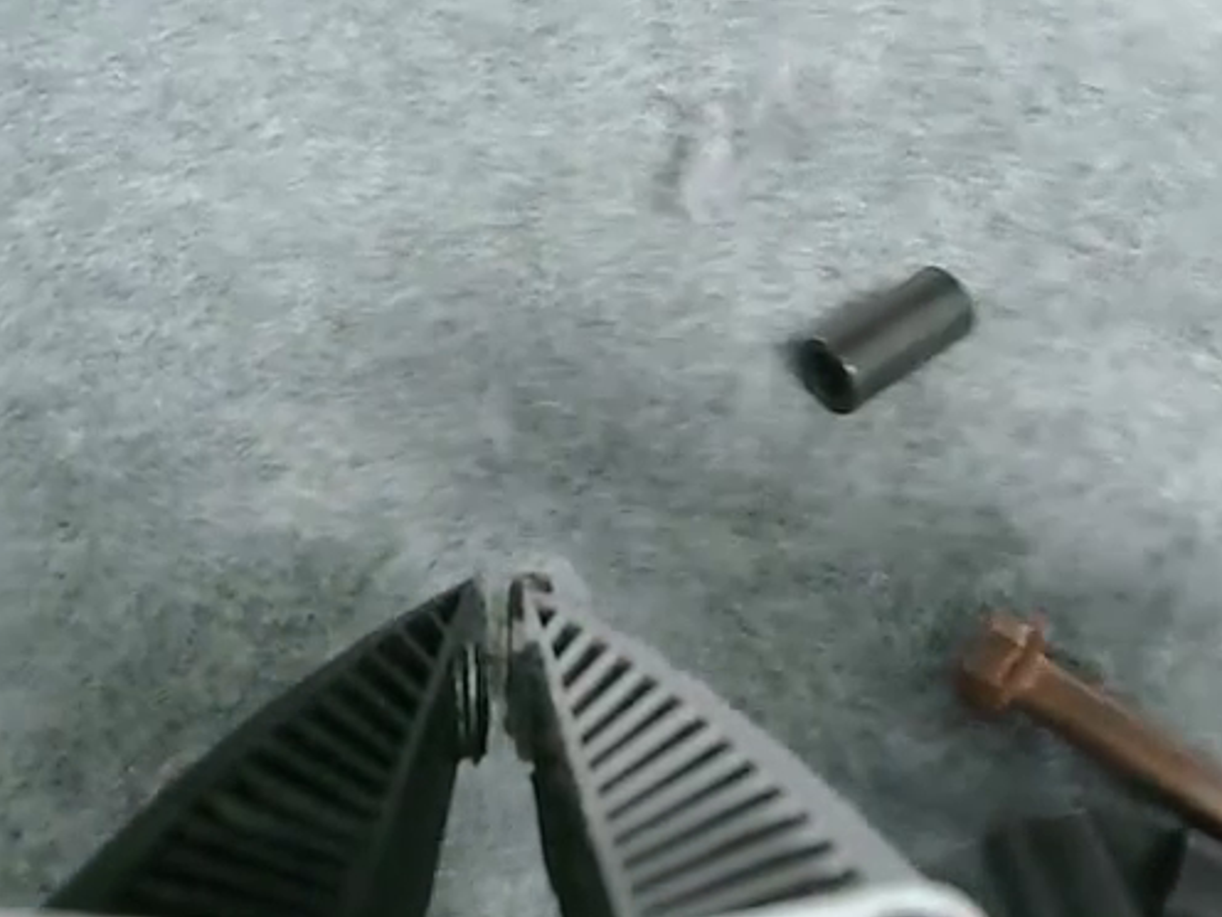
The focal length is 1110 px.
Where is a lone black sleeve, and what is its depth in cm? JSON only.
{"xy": [885, 334], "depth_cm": 22.7}
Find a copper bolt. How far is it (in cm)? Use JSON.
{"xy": [1132, 743], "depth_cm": 17.9}
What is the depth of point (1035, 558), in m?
0.21
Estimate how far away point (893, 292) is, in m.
0.23
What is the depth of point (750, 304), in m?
0.25
